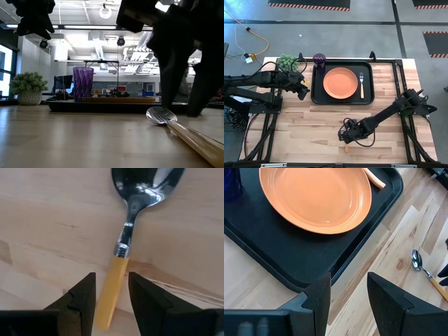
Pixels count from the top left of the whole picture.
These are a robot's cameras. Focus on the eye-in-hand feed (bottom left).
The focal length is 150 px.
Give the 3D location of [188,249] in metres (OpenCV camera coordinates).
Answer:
(0.055, -0.002, 0.114)

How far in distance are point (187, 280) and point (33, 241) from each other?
149mm

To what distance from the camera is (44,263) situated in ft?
0.532

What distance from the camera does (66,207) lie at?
0.416 ft

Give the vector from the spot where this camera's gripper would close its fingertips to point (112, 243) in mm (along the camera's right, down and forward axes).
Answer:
(-1, -26, 19)

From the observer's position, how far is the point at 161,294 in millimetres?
73

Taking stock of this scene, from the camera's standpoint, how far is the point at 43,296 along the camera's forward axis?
18.7 cm

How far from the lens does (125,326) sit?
0.546 ft

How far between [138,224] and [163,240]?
22 millimetres

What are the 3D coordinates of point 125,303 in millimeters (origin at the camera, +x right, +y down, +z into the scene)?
(13, 52, 153)

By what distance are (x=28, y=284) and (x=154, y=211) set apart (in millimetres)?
172

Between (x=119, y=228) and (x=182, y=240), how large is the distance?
0.153 feet

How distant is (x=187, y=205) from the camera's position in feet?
0.336

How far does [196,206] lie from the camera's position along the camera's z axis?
4.00 inches

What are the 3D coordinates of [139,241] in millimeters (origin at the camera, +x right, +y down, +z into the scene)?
(21, -8, 122)

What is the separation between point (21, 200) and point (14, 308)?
17.3 cm

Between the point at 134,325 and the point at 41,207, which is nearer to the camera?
the point at 41,207

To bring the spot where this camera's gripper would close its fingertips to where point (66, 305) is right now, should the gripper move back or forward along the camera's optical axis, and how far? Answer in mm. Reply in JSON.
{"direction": "back", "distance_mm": 51}

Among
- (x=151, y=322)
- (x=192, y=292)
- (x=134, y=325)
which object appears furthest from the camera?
(x=134, y=325)

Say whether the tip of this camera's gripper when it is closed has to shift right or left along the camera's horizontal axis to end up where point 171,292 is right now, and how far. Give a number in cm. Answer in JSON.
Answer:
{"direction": "right", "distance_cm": 4.8}

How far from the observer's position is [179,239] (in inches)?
4.45

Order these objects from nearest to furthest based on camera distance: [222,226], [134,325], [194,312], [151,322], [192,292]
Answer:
[194,312] → [151,322] → [222,226] → [192,292] → [134,325]

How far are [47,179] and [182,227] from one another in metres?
0.112

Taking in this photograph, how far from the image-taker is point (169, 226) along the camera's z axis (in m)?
0.111

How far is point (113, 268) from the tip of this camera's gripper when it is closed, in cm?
2.0

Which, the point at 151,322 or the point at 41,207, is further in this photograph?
the point at 41,207

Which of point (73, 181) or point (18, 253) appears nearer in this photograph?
point (73, 181)
